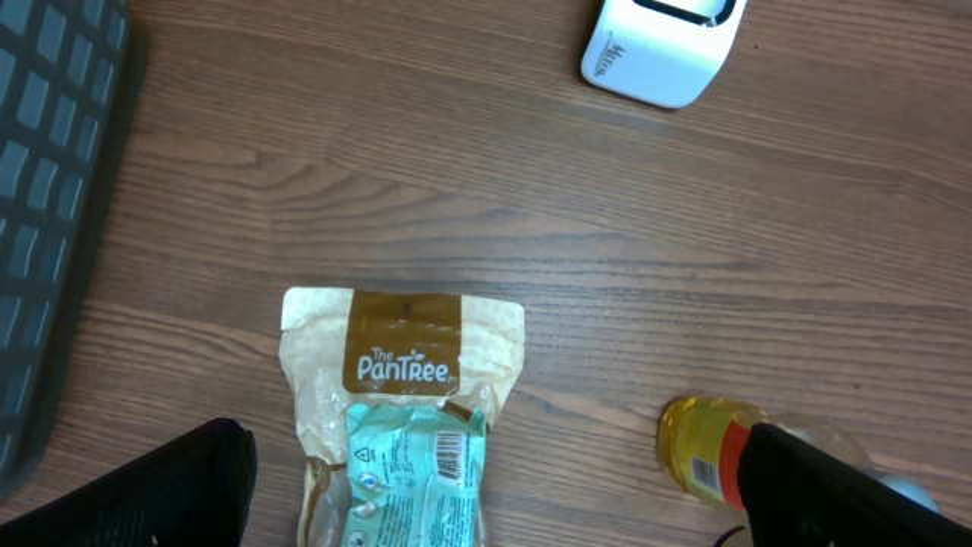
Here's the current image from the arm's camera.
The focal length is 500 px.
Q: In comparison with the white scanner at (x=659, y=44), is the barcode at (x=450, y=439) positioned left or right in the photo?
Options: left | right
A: left
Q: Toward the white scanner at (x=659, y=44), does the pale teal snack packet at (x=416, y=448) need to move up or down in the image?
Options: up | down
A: up
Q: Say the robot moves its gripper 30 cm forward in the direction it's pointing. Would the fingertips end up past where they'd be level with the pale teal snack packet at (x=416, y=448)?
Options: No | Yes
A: Yes
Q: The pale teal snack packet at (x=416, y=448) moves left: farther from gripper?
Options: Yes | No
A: Yes
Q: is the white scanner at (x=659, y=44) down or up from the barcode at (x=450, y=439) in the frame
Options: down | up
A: up
